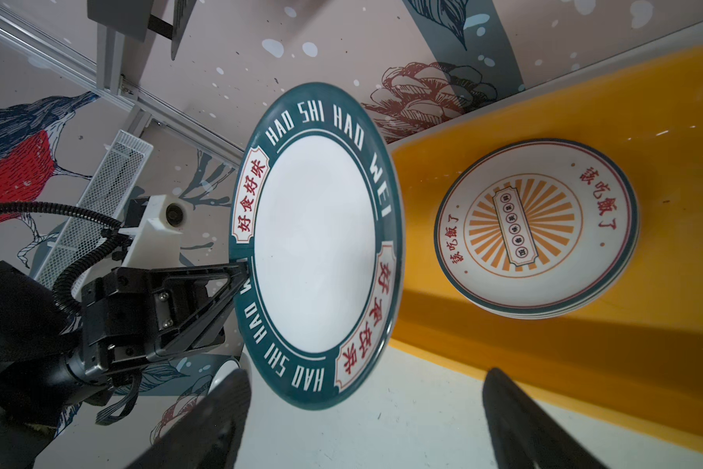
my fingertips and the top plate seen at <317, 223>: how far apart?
10.0 centimetres
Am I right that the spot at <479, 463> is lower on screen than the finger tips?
yes
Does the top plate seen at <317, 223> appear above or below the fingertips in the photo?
above
